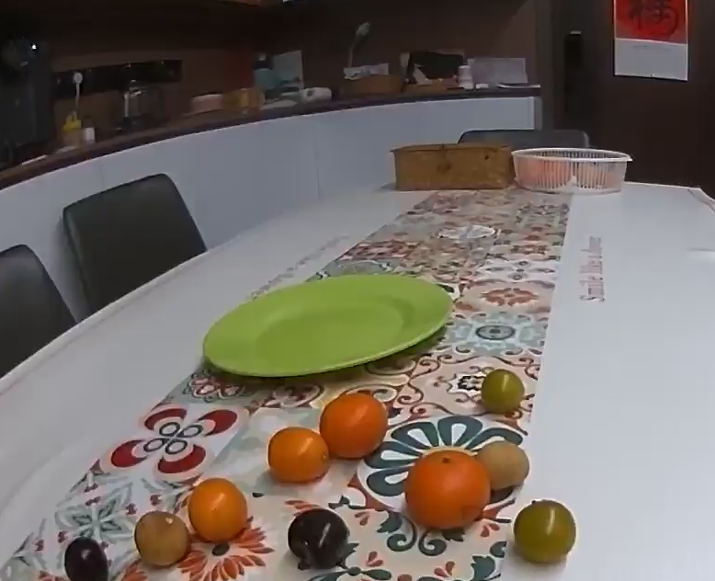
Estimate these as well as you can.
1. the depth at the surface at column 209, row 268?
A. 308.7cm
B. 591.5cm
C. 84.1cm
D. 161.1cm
C.
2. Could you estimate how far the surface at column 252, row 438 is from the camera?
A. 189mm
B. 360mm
B.
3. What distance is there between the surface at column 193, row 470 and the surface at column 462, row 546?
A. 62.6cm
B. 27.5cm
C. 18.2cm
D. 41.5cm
C.
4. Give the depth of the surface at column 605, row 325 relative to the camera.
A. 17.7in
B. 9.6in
A.
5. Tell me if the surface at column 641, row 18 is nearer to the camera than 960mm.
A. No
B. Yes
A.
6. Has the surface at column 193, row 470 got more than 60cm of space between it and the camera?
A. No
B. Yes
A.
